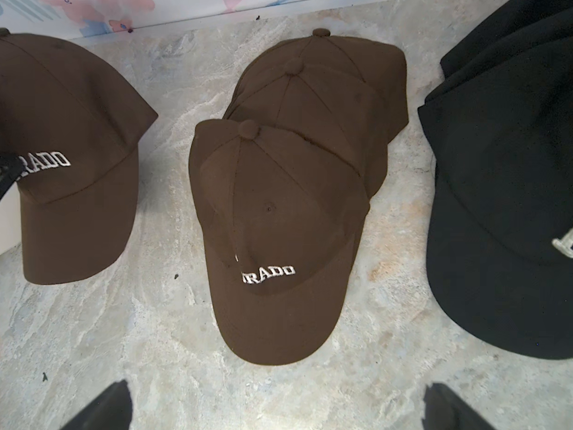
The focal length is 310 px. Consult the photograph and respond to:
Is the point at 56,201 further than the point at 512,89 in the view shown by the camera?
Yes

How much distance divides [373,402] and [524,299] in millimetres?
168

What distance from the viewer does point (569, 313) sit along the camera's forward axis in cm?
27.1

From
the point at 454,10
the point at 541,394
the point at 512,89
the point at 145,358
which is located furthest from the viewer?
the point at 145,358

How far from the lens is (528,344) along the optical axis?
0.28 m

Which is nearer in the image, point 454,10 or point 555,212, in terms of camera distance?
point 555,212

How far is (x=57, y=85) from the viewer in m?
0.28

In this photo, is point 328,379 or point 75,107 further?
point 328,379

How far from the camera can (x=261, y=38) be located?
391 millimetres

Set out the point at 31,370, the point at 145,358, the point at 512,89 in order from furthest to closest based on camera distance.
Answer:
the point at 31,370, the point at 145,358, the point at 512,89

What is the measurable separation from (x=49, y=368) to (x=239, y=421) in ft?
0.89

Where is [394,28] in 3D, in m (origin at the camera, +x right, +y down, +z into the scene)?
(0.120, -0.194, 0.356)

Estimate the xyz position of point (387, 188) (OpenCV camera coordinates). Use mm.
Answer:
(108, -26, 338)

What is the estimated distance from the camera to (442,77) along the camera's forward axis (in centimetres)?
33.8

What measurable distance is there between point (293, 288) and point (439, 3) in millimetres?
328

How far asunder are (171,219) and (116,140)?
11.1 centimetres

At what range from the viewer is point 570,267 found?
0.870 ft

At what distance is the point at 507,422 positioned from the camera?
0.951 feet

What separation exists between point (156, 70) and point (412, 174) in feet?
1.15

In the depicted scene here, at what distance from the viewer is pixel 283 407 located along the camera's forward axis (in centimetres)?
33.5

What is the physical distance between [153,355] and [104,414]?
338 mm

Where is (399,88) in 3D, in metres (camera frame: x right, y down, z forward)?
(0.103, -0.108, 0.291)

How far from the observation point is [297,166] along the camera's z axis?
0.764ft
